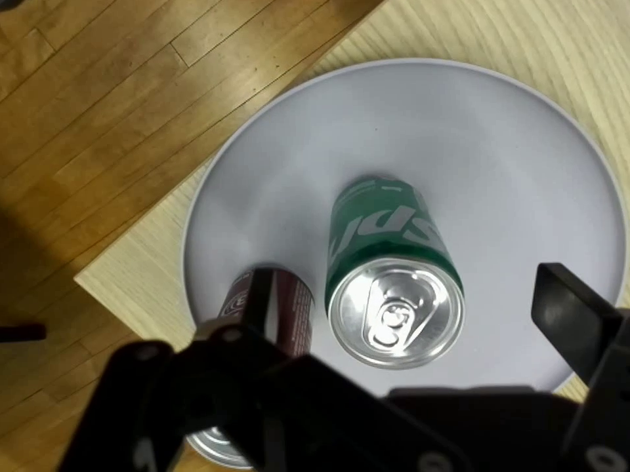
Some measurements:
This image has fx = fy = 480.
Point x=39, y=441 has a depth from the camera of 55.5 inches.
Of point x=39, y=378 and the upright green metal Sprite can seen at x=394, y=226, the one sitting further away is point x=39, y=378.
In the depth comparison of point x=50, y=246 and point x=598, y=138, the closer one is point x=598, y=138.
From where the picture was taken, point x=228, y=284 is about 12.1 inches away.
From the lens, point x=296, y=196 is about 11.1 inches away.
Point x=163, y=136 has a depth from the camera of 40.0 inches.
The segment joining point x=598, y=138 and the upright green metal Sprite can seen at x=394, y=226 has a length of 5.8 inches.
